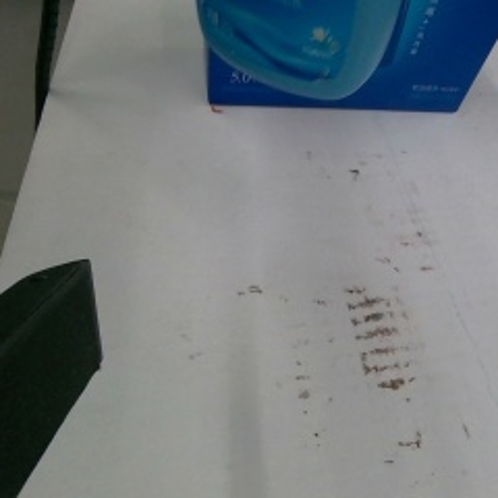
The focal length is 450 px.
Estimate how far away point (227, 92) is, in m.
0.398
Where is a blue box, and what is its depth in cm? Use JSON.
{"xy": [449, 30], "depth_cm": 37.2}
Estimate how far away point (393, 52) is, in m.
0.382
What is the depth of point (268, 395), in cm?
25.7
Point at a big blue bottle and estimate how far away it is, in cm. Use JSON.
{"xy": [306, 44], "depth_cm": 14.9}
